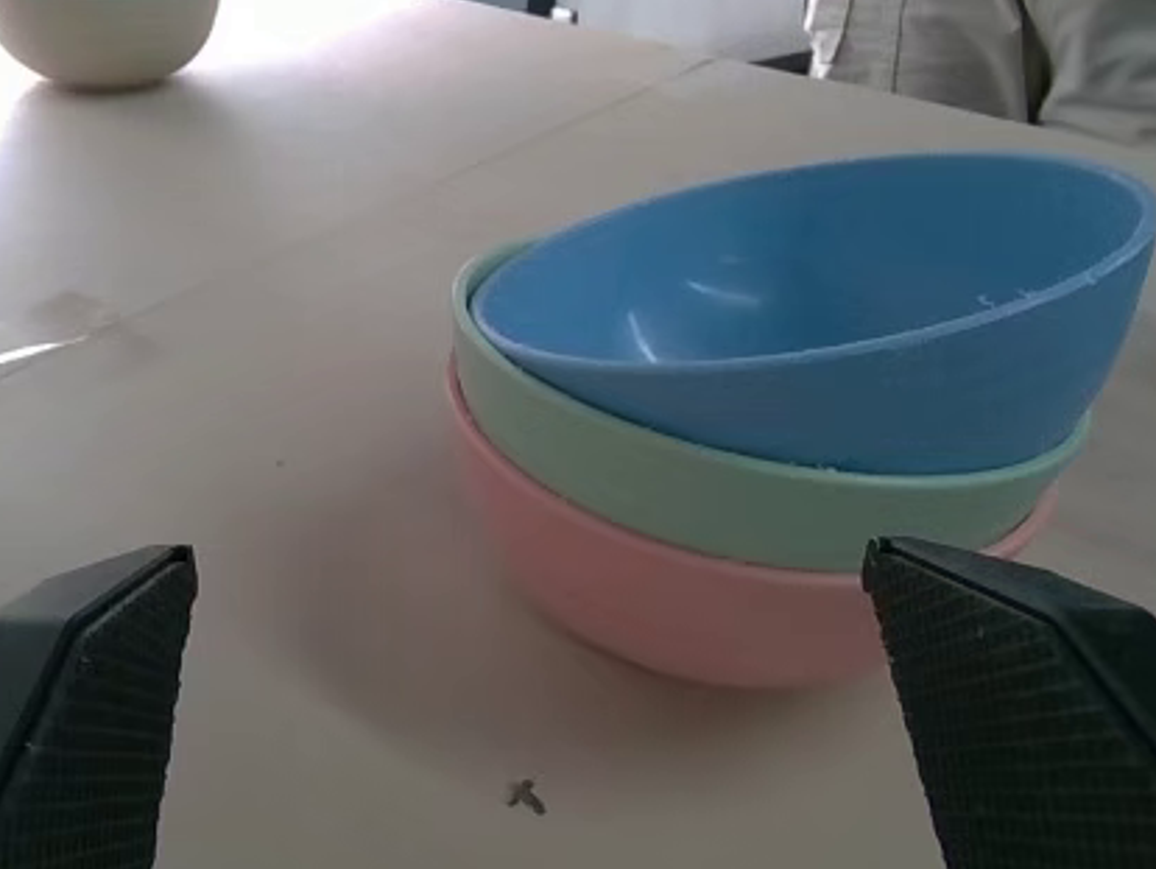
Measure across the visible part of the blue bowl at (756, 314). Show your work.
Physical size ≈ 12.4 cm
Edge pixels: (476, 314), (1132, 314)
Size in pixels = 1132 − 476 = 656 px
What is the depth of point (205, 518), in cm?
28.8
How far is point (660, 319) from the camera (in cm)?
28.9
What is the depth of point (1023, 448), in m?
0.20
